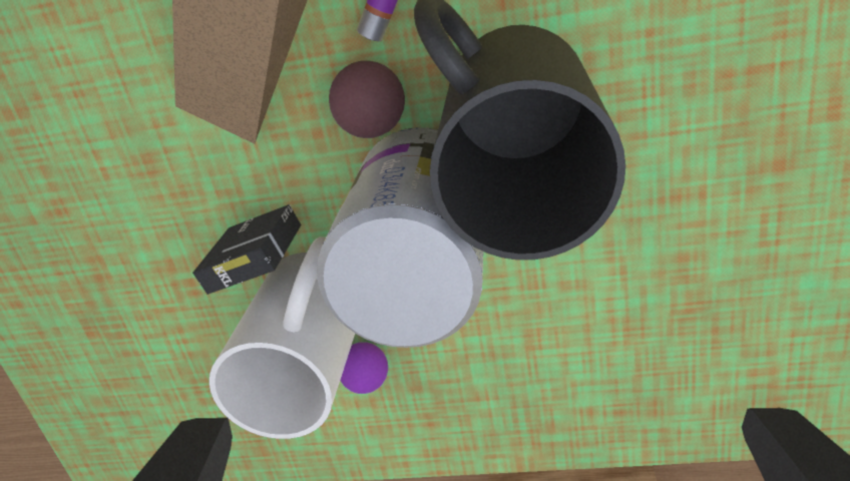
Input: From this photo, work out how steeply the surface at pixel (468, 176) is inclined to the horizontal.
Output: About 90°.
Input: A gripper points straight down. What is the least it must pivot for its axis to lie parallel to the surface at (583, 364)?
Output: About 90°.
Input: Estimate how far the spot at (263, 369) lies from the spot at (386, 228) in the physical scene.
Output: About 17 centimeters.
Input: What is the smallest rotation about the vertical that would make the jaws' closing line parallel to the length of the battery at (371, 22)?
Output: About 65°.
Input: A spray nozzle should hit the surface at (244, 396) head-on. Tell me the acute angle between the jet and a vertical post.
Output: About 90°.
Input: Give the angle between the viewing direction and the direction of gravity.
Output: About 29°.
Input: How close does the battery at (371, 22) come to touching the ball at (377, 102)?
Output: About 1 centimeter.
